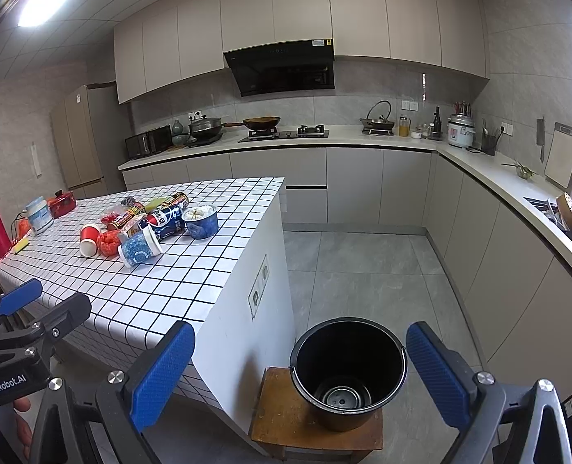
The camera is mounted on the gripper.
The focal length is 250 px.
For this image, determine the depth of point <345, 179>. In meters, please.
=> around 1.907 m
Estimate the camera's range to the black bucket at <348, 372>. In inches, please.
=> around 24.3 in
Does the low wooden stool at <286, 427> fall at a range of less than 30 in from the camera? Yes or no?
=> yes
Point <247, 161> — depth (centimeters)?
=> around 196.8 cm
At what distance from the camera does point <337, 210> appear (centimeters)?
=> around 206.5 cm
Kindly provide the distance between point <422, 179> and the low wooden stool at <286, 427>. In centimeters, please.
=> around 189.7 cm
